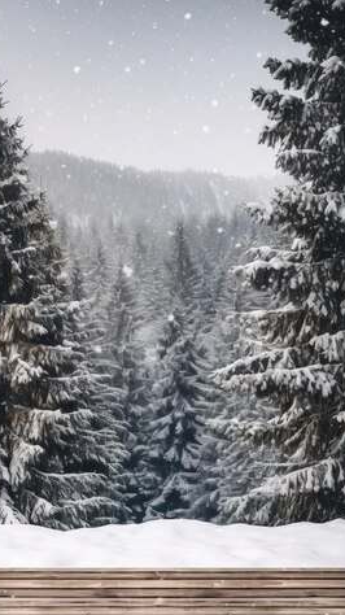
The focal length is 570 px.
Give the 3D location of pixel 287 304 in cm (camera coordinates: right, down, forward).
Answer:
(205, -5, 1036)

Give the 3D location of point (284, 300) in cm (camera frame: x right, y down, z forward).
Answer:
(192, -12, 994)

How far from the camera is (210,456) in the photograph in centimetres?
3188

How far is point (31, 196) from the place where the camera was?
14194mm

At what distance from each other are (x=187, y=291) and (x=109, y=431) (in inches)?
702

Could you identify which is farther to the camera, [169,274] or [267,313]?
[169,274]

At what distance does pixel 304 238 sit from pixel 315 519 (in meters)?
4.53

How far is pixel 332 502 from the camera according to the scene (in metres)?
9.15

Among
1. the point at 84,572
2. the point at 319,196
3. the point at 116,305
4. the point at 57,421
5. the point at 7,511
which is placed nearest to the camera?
the point at 84,572

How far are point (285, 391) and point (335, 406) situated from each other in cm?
79

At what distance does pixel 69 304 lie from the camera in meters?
15.0

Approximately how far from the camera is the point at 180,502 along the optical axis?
31152mm

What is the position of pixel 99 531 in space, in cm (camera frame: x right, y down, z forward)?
(-83, 254, 644)

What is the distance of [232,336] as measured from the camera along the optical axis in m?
37.5

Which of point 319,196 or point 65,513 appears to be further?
point 65,513

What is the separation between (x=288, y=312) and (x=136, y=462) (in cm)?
2510

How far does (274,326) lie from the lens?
9859mm

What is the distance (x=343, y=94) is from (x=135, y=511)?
1047 inches

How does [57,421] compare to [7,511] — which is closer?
[7,511]

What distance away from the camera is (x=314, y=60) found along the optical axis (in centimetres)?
1020

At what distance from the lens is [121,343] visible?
3630 cm

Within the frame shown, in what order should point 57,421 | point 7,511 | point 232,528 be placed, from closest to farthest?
point 232,528 < point 7,511 < point 57,421

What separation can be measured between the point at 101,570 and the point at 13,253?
10.1 metres
